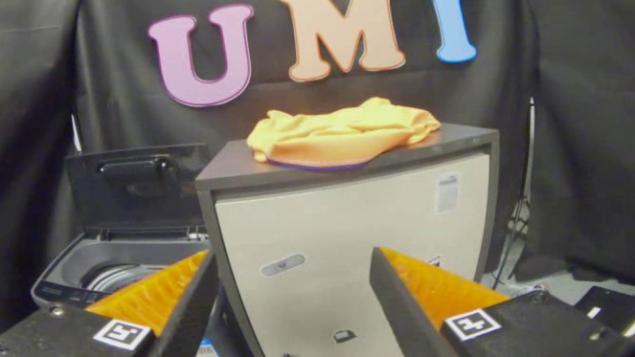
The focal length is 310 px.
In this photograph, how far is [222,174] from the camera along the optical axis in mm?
309

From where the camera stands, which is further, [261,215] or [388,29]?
[388,29]

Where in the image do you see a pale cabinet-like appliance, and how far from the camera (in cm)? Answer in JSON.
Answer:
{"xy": [356, 248], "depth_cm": 35.1}

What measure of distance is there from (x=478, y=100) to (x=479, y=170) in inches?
24.22

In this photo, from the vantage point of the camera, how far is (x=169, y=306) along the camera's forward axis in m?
0.098

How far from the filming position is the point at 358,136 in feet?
0.992

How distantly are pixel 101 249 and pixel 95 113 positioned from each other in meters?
0.404

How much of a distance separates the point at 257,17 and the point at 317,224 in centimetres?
62.7

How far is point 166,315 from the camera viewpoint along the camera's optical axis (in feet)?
0.301

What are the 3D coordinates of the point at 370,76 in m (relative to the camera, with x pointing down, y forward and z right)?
(-0.302, 0.769, 0.141)

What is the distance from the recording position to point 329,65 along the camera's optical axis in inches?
29.08

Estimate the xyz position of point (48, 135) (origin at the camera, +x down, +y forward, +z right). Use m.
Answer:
(-0.085, 0.558, -0.661)

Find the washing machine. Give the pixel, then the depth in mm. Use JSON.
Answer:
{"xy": [117, 272], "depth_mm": 557}

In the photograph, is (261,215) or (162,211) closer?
(261,215)

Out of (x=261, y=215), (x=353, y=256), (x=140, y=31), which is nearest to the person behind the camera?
(x=261, y=215)

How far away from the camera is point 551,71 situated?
0.785 metres

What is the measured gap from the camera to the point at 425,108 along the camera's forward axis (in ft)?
2.698

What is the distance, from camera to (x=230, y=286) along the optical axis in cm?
34.8

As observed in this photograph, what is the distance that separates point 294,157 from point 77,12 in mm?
820

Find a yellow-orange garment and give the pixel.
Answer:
(342,132)
